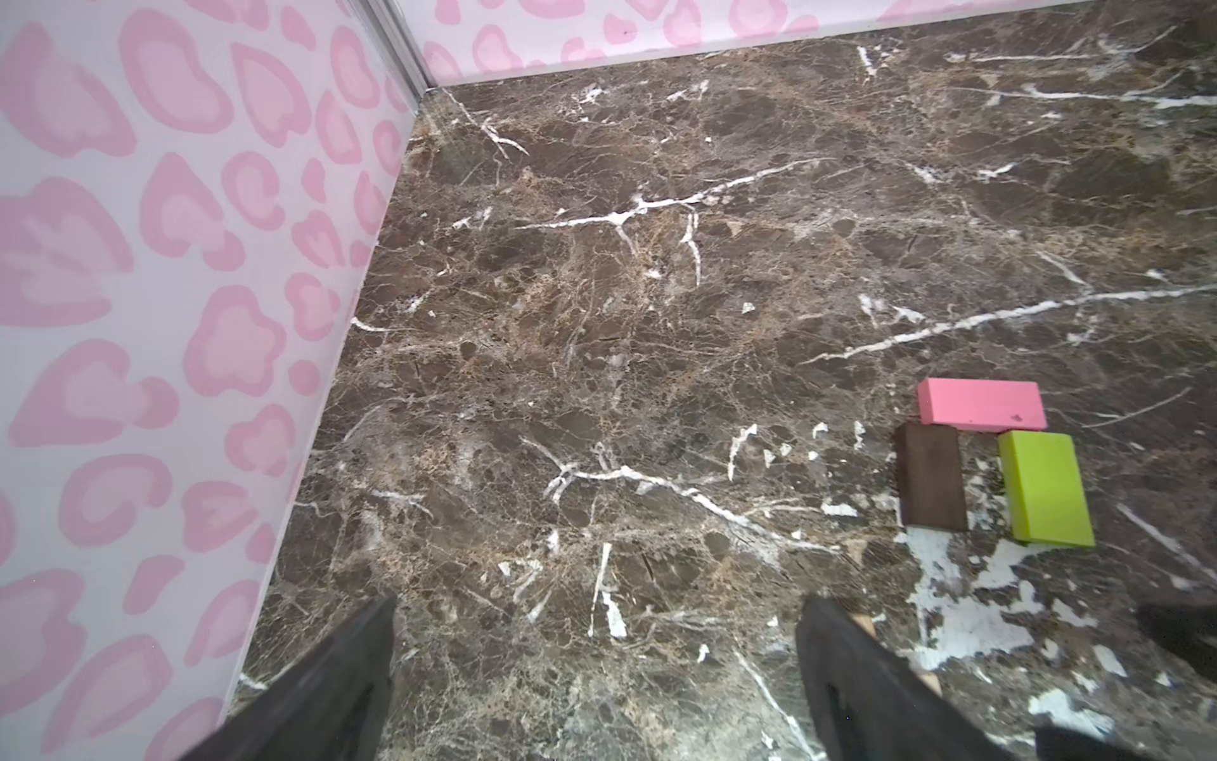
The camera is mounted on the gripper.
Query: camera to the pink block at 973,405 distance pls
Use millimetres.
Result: Close to 270 mm.
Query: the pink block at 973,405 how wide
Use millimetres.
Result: Looks like 31 mm.
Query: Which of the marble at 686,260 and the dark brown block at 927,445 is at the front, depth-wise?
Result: That would be the dark brown block.
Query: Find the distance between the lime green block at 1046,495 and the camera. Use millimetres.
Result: Its depth is about 246 mm.
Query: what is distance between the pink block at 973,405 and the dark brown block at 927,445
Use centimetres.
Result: Roughly 4.0 cm.
